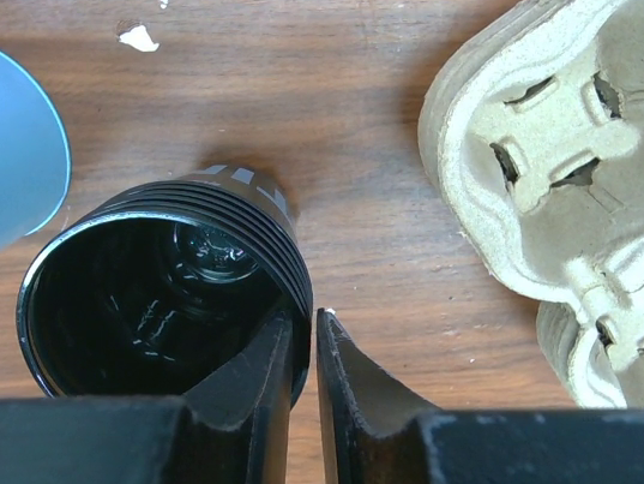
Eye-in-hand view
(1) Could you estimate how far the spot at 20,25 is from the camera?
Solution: Approx. 0.221 metres
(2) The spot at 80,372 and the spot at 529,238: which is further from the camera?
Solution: The spot at 529,238
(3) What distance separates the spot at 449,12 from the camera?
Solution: Approx. 0.218 metres
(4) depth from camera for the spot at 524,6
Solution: Approx. 0.171 metres
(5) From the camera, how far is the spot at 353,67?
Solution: Approx. 0.227 metres
